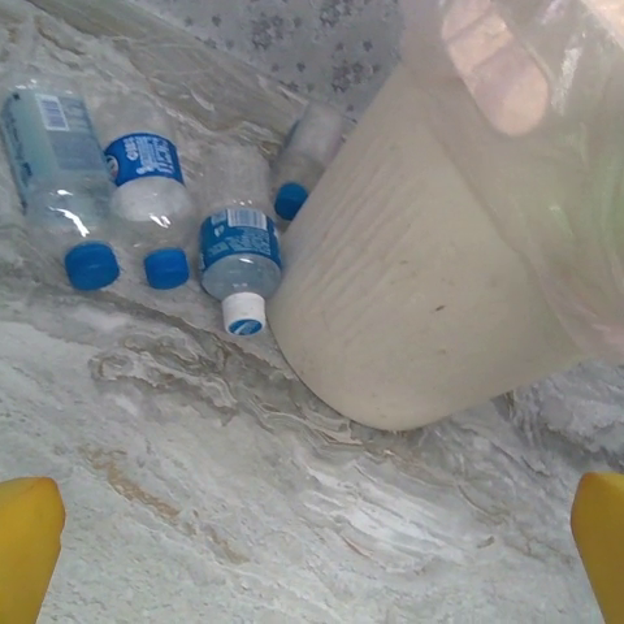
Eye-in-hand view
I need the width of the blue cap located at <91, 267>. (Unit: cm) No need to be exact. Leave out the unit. 3
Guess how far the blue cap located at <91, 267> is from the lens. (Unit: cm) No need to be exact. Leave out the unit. 33
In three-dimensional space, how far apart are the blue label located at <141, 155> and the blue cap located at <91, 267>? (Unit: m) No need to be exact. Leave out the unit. 0.10
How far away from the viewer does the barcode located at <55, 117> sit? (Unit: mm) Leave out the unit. 344
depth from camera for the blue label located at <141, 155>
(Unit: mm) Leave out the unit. 372
